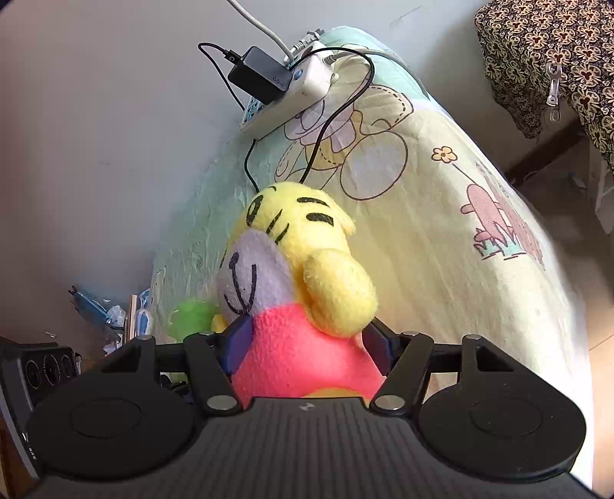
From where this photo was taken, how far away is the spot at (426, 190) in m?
0.164
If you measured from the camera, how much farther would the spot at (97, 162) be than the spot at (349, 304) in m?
0.367
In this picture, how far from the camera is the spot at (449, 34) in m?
0.353
